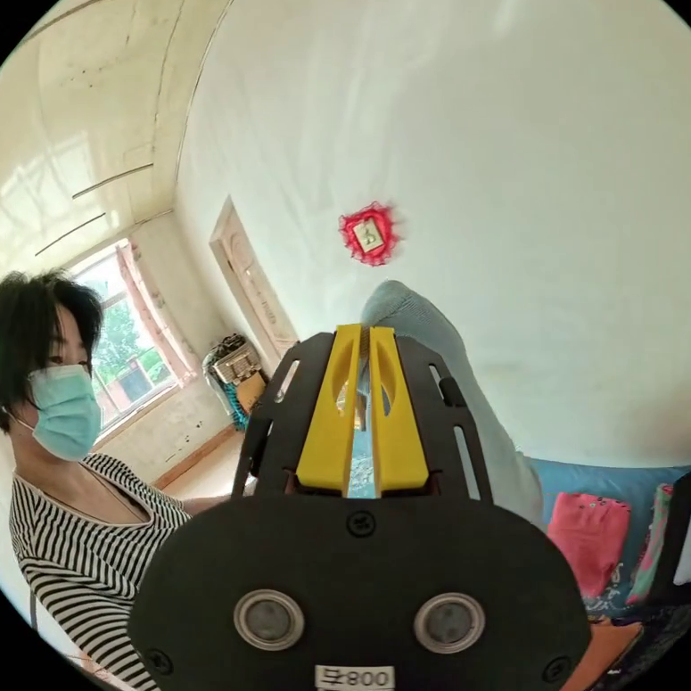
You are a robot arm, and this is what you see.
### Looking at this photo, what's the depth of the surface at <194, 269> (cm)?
346.3 centimetres.

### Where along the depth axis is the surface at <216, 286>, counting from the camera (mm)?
3182 millimetres.

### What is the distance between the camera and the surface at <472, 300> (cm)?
79.1 centimetres.

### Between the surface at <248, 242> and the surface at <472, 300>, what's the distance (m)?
1.954 metres.

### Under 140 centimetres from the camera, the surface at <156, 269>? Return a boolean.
False

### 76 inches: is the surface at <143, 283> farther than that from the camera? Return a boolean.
True

